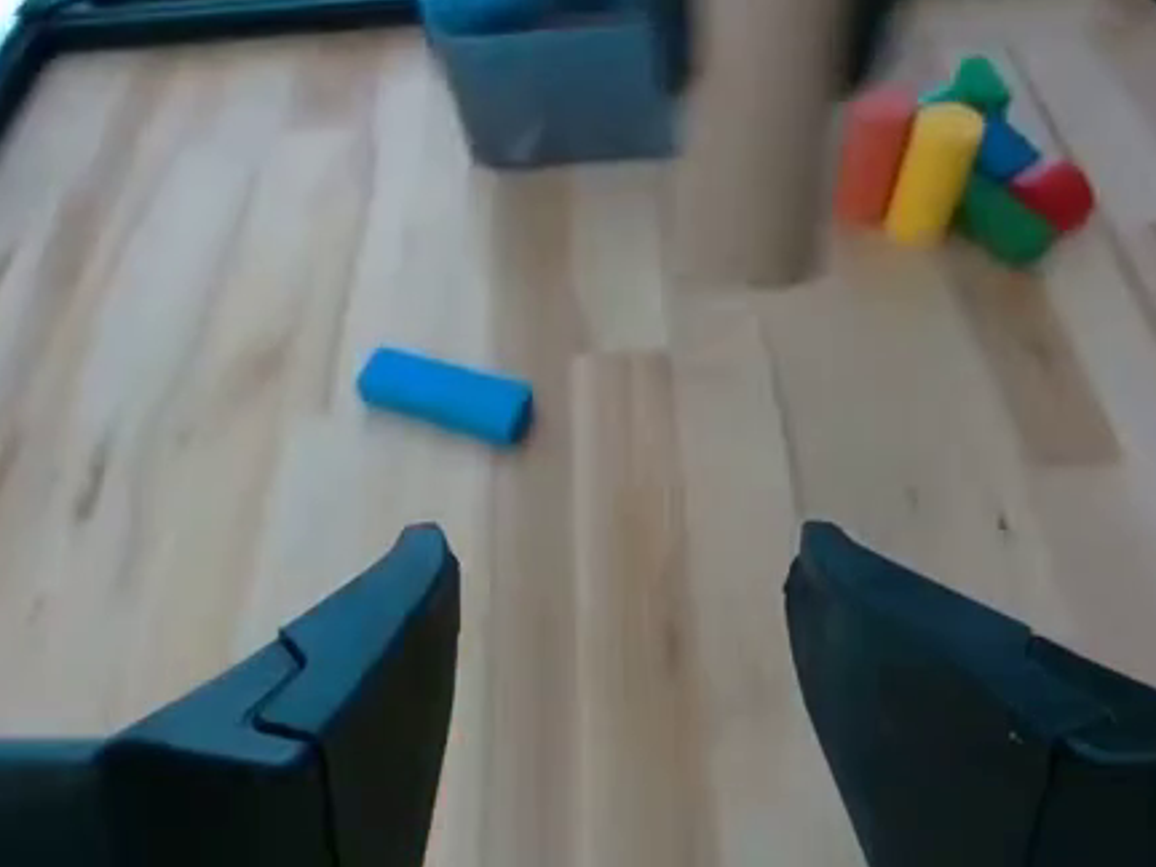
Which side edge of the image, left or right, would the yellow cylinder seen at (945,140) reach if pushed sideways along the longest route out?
Left.

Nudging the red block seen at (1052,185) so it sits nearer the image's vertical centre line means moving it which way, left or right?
Left.

